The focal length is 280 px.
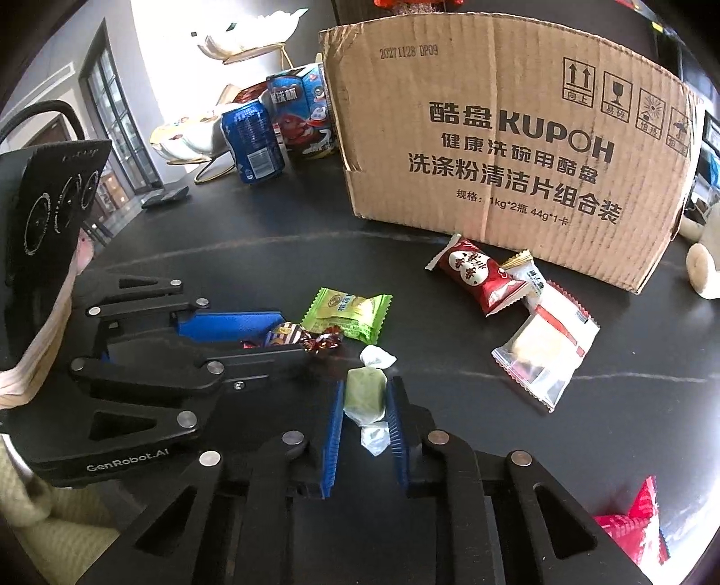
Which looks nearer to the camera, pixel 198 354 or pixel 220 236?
pixel 198 354

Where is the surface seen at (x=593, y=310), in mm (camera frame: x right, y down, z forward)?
(144, 0, 130)

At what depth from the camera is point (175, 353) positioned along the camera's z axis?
92 mm

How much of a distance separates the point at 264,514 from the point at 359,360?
0.325ft

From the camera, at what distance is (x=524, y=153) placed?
111mm

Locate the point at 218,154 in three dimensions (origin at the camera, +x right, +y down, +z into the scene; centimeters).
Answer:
(-23.3, -24.8, 34.7)

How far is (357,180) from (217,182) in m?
0.324

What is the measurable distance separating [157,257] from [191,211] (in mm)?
97

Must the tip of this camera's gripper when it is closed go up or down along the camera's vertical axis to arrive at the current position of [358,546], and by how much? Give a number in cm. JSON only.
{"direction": "down", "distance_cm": 6.2}

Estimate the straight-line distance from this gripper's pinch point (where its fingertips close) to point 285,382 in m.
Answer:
0.044

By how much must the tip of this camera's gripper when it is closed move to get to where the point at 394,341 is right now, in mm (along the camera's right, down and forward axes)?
(15, -20, 16)

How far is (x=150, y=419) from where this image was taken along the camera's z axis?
0.064 metres

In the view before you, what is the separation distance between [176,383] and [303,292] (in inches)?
4.31

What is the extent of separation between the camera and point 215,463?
0.201 feet

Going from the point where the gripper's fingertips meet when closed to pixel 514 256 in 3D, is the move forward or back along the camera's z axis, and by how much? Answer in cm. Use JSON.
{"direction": "forward", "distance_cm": 2.7}

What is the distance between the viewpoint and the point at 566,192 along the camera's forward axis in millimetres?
112

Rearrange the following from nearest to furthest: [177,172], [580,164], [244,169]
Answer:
1. [580,164]
2. [244,169]
3. [177,172]

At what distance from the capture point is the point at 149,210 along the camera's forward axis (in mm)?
404

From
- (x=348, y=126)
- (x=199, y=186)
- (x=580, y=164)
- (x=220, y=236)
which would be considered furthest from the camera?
(x=199, y=186)

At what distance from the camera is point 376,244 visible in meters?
0.197

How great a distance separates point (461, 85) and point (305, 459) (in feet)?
0.564

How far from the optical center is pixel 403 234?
0.200 meters

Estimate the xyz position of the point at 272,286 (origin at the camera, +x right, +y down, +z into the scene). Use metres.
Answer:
(-0.065, -0.016, 0.188)

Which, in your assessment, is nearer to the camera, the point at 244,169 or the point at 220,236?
the point at 220,236

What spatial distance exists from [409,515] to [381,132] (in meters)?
0.199

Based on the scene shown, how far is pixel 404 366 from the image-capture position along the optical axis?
0.135 meters

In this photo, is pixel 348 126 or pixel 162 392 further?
pixel 348 126
